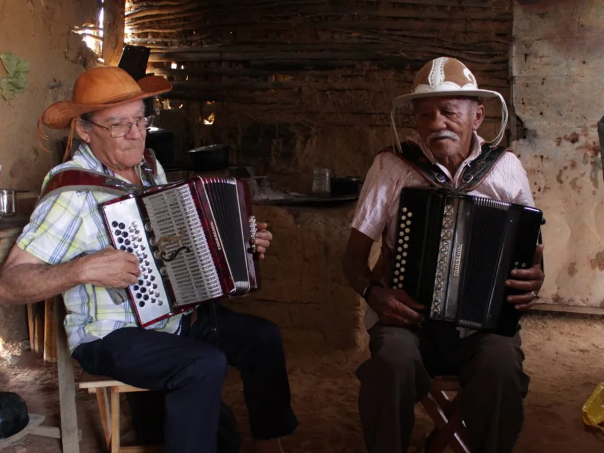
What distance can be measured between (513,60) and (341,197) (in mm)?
1856

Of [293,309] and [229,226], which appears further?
[293,309]

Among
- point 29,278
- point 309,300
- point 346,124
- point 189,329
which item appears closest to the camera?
point 29,278

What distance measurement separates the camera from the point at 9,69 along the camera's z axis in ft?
12.8

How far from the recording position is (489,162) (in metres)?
2.50

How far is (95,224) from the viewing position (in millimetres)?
2311

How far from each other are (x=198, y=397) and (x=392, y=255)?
94cm

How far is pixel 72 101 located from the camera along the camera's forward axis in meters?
2.38

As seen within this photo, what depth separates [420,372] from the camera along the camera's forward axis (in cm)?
223

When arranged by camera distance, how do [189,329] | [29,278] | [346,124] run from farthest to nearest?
[346,124], [189,329], [29,278]

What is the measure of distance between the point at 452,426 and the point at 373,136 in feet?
10.0

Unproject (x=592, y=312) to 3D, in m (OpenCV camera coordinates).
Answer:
(2.41, 0.71, 4.82)

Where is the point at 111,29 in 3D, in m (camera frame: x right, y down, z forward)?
(-1.66, -1.71, 5.15)

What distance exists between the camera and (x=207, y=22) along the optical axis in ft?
17.3

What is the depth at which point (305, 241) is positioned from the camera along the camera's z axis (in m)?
4.18

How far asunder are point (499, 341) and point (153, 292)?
1.36 m

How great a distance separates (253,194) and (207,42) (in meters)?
1.69

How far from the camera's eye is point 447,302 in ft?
7.39

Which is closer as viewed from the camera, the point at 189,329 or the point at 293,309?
the point at 189,329

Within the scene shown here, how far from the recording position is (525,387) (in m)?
2.24

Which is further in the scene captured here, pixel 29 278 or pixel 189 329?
pixel 189 329

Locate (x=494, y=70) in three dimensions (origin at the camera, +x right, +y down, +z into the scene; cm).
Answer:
(159, -129, 482)

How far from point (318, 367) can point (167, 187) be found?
2.14 metres
